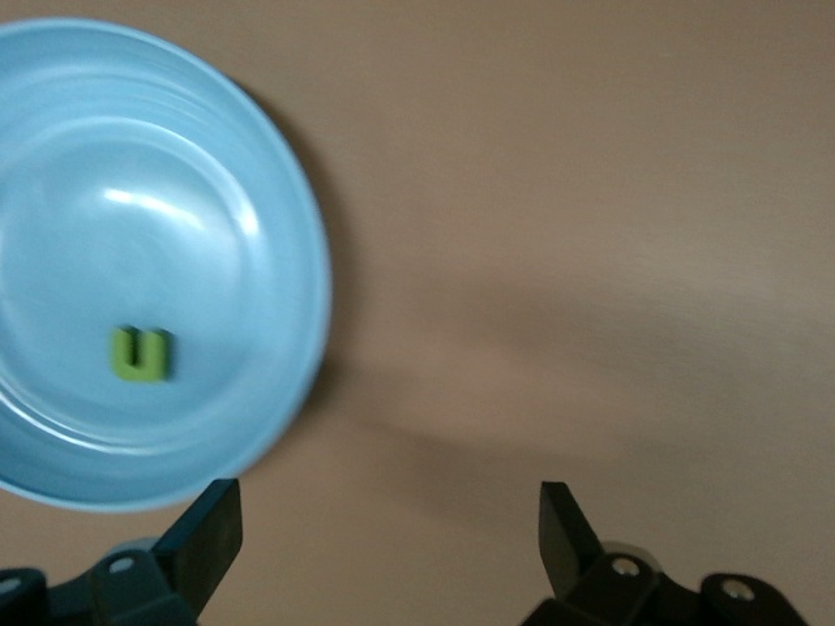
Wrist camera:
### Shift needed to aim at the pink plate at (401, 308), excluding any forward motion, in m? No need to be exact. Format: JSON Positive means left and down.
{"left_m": null, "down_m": null}

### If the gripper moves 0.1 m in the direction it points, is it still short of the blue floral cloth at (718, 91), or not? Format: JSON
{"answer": null}

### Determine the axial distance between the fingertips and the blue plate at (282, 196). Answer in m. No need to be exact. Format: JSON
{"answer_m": 0.05}

